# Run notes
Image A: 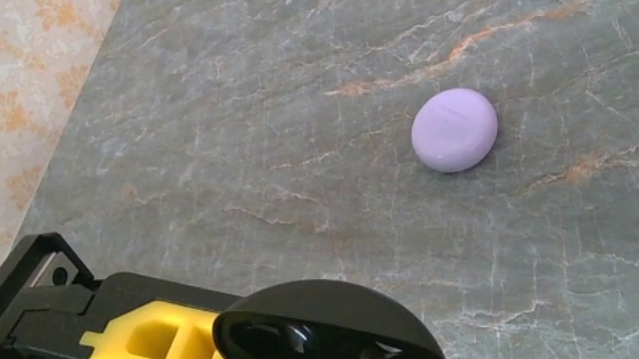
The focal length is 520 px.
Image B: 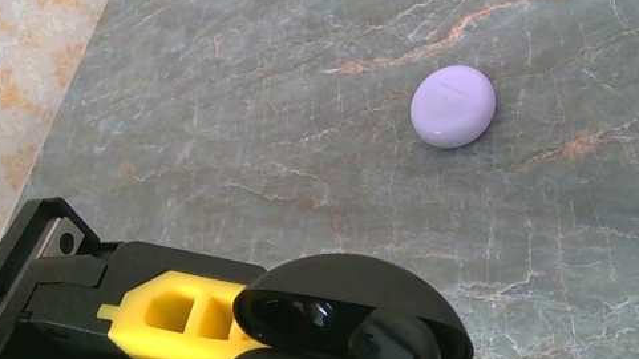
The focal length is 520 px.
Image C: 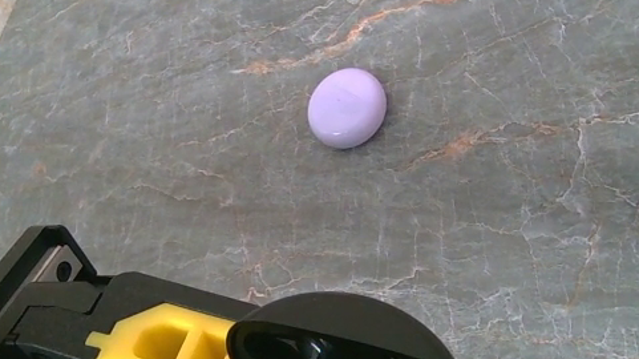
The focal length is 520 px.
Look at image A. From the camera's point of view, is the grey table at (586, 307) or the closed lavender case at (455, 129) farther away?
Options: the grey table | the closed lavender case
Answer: the closed lavender case
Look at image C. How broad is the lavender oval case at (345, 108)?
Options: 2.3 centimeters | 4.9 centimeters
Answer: 4.9 centimeters
